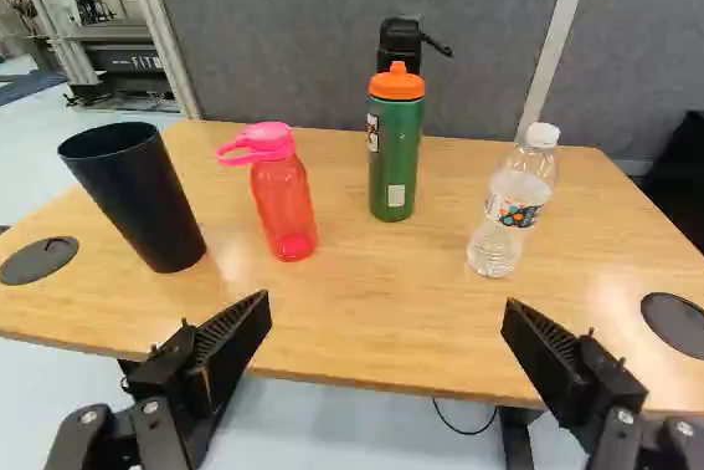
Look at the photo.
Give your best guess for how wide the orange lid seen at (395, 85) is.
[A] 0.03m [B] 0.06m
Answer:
[B]
